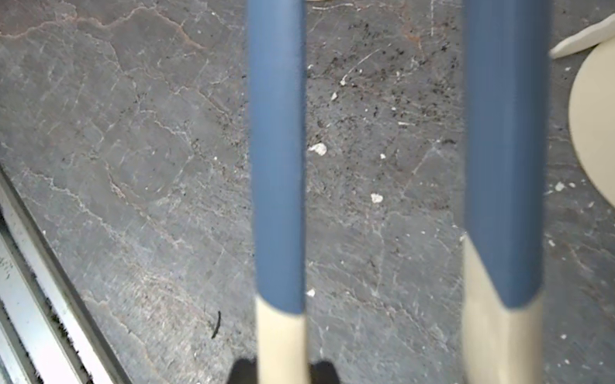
Tell me the distance from the viewpoint to the spot at pixel [269, 271]. Give it in cm.
around 7.2 cm

Between the spot at pixel [118, 25] and the spot at pixel [404, 382], what's the distance in cm?
around 34.1 cm

What distance separates the spot at pixel [205, 205] from the camera in cm?
around 38.5 cm

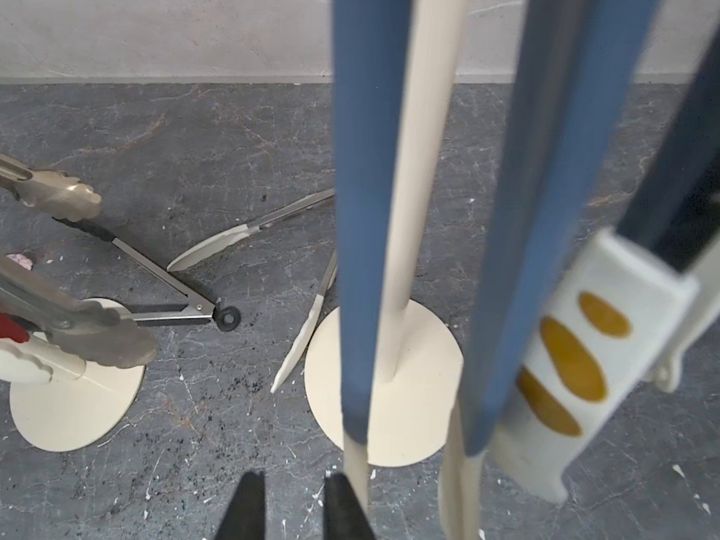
Tell me the distance from the viewpoint to the spot at pixel [186, 351]. Give it in cm.
around 40.6 cm

Between the spot at pixel [506, 523] and the spot at pixel [131, 70], what's the distance in cm?
around 67.4 cm

What distance separates the spot at pixel [108, 165] from the camera in cm?
around 50.2 cm

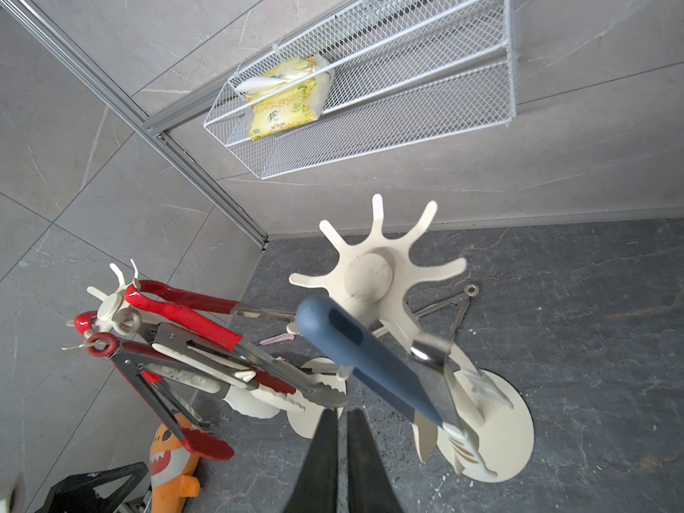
Tell me the distance from the viewpoint to the spot at pixel [39, 203]. Give it in cm.
around 56.4 cm

Between the spot at pixel [588, 303] and the spot at pixel [39, 203], what's the distance in cm?
around 99.3 cm

What distance separates the spot at pixel [679, 16] from the camera in cm?
around 29.4 cm

